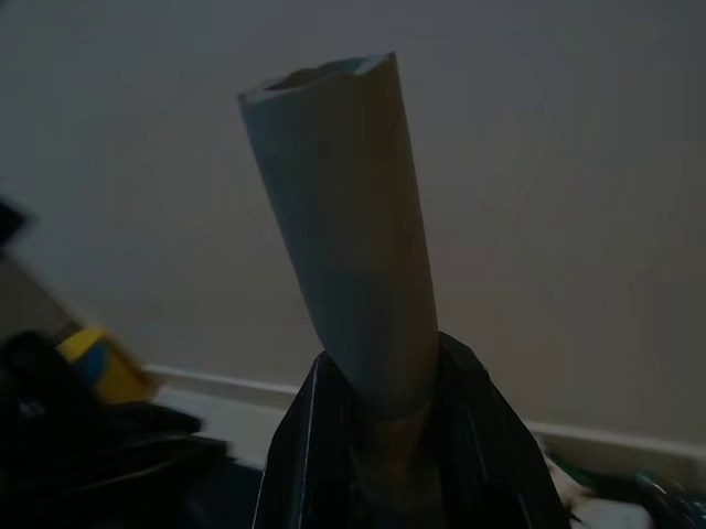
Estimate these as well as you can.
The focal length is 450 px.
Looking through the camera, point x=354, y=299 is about 6.8 cm away.
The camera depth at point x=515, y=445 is 6.9 cm.
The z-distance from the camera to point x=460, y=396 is 7.4 cm.
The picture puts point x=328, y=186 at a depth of 6.1 cm.
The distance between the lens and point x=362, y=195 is 6.2 cm.
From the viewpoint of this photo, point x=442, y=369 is 8.3 cm away.
